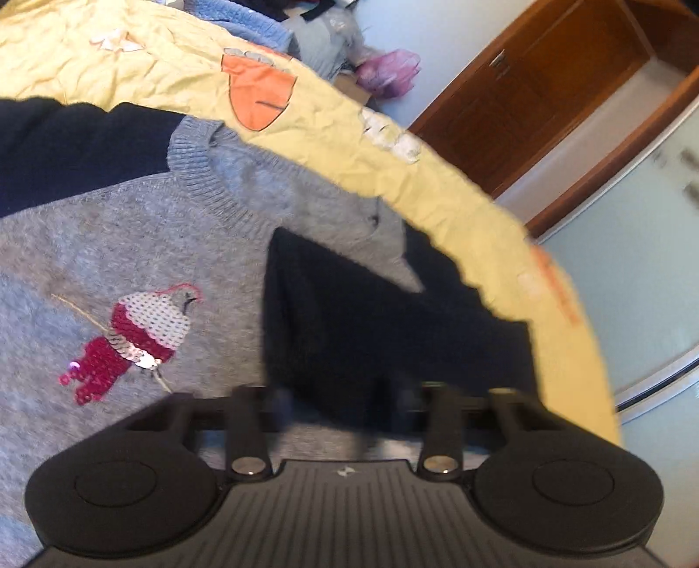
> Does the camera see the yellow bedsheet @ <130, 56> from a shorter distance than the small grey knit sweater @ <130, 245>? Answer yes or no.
No
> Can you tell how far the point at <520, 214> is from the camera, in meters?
2.142
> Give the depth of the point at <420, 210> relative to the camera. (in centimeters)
32.5
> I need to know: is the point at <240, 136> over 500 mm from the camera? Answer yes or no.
No
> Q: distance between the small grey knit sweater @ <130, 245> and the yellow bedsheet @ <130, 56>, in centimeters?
20.0
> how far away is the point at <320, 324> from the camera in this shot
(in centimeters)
16.1
